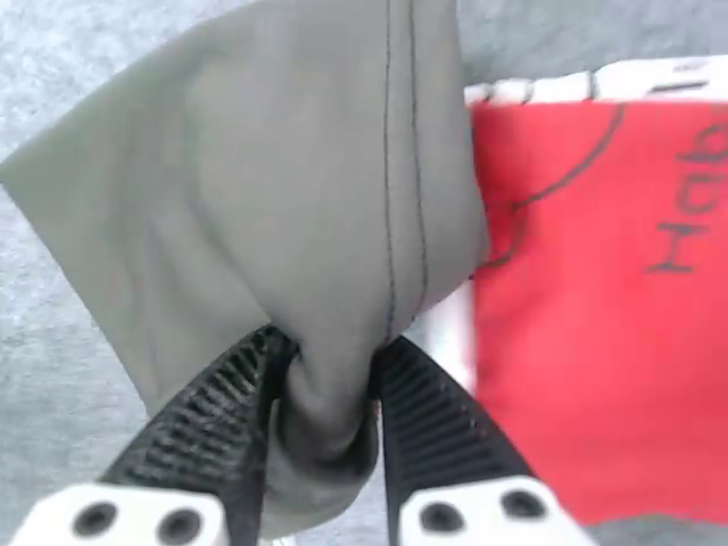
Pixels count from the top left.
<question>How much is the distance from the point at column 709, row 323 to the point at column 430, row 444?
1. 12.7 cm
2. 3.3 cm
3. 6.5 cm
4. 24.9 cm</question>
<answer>1. 12.7 cm</answer>
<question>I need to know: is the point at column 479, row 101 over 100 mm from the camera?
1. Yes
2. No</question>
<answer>1. Yes</answer>
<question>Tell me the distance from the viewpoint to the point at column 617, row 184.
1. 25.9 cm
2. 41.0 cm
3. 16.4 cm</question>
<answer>3. 16.4 cm</answer>
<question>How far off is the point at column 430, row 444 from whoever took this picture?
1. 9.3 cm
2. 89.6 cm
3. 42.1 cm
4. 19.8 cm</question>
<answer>1. 9.3 cm</answer>
